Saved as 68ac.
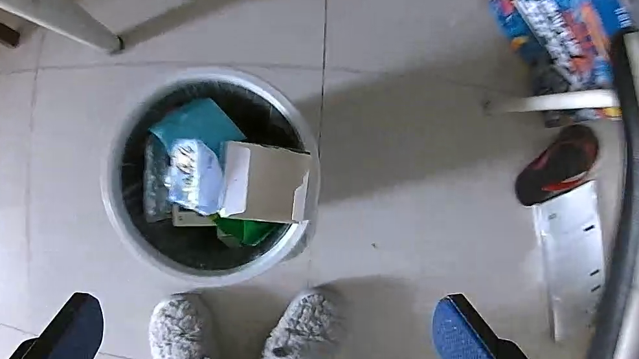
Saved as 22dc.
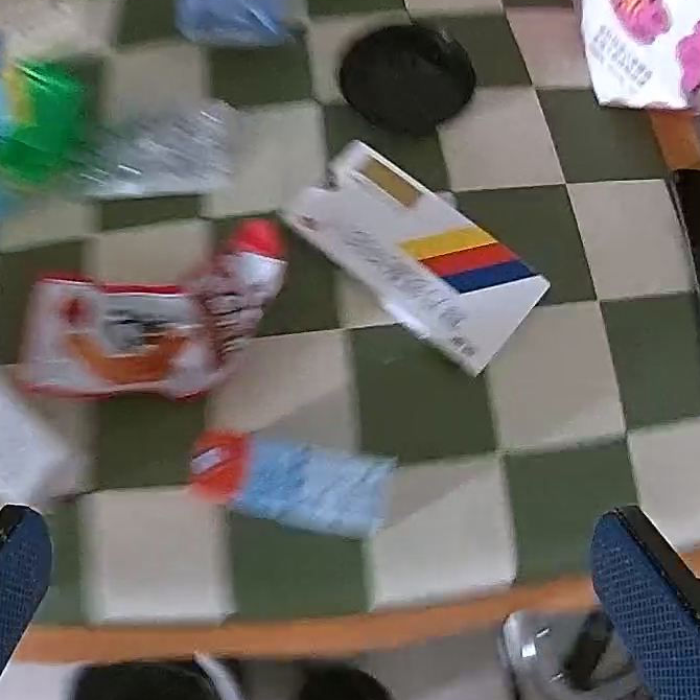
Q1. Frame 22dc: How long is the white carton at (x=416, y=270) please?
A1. 14.2 cm

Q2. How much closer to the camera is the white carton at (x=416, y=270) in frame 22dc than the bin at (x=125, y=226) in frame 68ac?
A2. 8.8 cm

